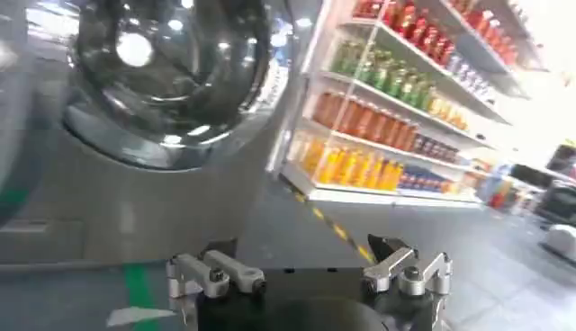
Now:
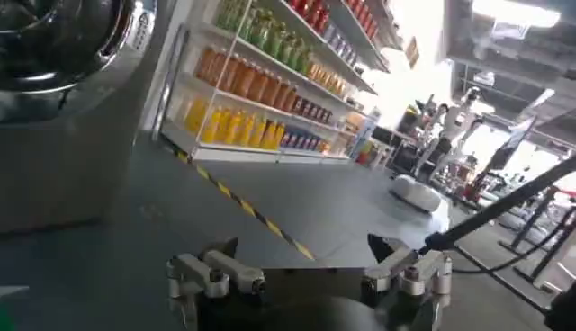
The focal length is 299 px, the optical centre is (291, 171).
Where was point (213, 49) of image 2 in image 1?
[331, 94]
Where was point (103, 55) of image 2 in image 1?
[243, 109]
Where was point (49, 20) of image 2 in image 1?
[208, 84]
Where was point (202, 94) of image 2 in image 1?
[319, 137]
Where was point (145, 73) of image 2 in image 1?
[275, 122]
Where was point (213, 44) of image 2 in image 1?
[331, 89]
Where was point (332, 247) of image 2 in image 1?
[467, 312]
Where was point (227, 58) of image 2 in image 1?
[344, 101]
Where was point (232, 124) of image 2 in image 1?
[348, 165]
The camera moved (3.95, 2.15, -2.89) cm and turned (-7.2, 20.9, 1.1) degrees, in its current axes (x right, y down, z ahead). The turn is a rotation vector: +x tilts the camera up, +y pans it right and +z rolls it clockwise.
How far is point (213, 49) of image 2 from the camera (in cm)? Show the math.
In image 1: (331, 94)
Lens distortion: small
Without the rotation = (331, 94) rotated by (7.2, -20.9, -1.1) degrees = (218, 50)
Disparity in x = 218 - 213 = 5 px, too small to triangulate
Estimated depth ≈ 189.5 cm
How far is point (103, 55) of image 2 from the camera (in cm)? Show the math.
In image 1: (243, 109)
Lens distortion: small
Without the rotation = (243, 109) rotated by (7.2, -20.9, -1.1) degrees = (112, 58)
Disparity in x = 112 - 103 = 9 px, too small to triangulate
Estimated depth ≈ 62.2 cm
